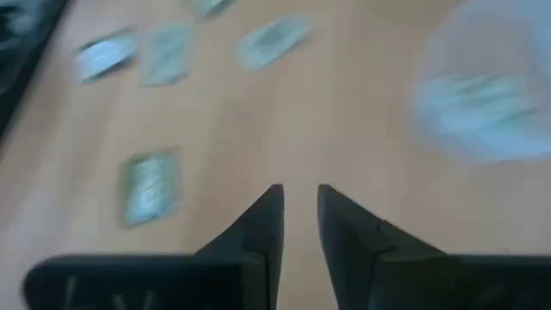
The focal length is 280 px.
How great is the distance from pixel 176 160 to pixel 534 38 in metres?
0.285

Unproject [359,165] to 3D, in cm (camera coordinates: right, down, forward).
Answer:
(6.0, 0.8, 19.7)

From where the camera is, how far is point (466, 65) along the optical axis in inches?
8.10

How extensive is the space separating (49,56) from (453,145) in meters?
0.362

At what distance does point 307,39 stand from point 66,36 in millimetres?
236

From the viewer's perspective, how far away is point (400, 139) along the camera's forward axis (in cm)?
19.8

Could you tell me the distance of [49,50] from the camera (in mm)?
268

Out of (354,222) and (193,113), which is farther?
(193,113)

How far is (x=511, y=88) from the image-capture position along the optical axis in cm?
19.6

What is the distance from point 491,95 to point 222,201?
0.684 feet

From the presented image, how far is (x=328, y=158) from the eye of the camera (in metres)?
0.201

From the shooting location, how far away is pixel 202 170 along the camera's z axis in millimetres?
211

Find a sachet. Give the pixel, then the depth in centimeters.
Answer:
(151, 186), 21.3 centimeters

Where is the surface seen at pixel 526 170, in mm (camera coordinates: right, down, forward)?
(165, 11, 180)

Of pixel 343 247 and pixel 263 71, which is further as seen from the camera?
pixel 263 71

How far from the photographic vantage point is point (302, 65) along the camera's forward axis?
0.740ft

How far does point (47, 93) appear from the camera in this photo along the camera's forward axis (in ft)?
0.829

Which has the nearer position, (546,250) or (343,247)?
(343,247)
